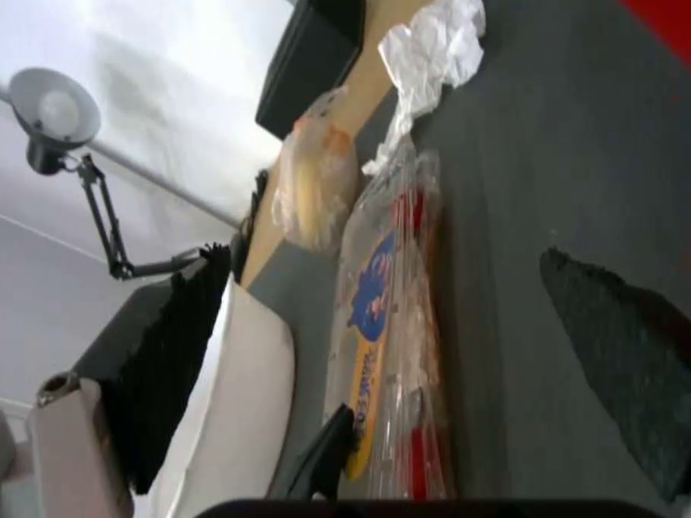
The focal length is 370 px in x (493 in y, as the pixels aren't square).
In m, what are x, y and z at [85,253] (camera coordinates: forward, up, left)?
(1.206, 0.014, 0.844)

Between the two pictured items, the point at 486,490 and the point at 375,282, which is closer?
the point at 486,490

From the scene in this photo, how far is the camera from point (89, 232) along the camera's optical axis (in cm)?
113.8

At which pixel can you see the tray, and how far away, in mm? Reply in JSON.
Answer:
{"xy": [389, 320], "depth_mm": 223}

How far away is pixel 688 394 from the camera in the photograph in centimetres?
6.7

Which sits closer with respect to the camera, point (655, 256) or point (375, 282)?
point (655, 256)

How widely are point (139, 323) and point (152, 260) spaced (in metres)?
1.236

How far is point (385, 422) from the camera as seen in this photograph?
0.199 m

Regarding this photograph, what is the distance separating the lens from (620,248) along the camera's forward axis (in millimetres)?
155

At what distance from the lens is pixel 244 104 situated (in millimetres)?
812

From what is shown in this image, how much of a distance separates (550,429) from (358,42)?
1.675 feet

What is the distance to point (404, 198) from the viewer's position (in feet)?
0.847

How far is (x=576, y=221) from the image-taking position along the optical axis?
0.175m

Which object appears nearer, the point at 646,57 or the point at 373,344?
the point at 646,57

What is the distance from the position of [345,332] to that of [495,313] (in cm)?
10.5

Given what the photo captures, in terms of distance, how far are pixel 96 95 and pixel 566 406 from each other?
1.007 m

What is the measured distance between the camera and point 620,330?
0.084 meters

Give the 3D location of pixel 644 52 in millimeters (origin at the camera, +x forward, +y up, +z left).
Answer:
(170, 74, -142)
